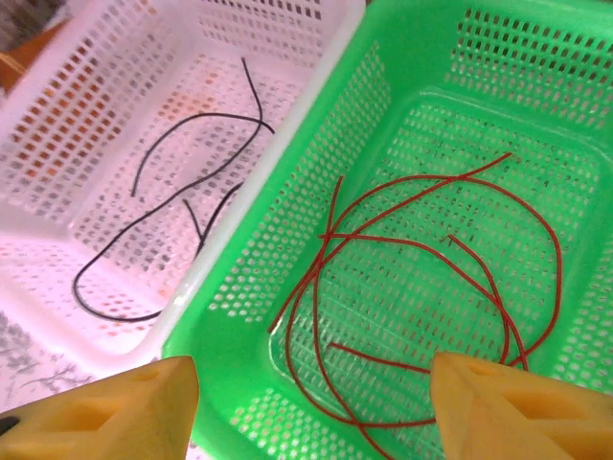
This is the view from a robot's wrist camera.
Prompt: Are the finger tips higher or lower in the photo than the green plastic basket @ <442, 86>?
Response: lower

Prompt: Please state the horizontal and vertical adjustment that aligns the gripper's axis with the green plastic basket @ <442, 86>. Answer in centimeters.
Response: 13 centimetres right, 5 centimetres up

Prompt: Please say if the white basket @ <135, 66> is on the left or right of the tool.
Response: left

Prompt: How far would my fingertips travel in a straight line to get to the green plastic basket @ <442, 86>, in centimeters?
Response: 34 centimetres

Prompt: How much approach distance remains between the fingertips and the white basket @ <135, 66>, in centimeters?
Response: 37 centimetres

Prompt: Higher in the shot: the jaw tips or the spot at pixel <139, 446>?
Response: the jaw tips

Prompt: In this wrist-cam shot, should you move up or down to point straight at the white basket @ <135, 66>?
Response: up

